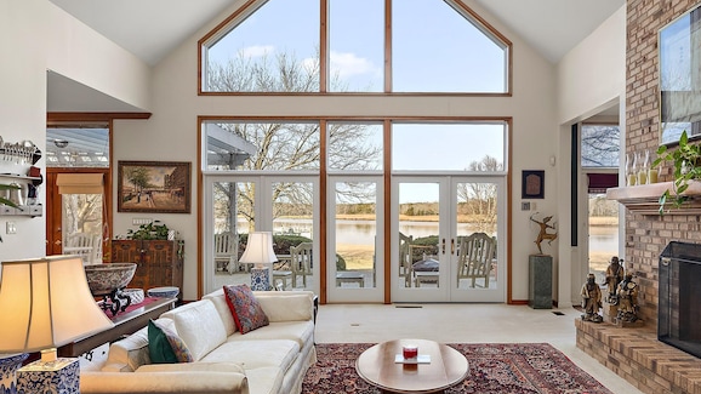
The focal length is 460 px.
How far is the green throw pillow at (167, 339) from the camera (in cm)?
250.8
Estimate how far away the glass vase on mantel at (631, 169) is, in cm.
441.8
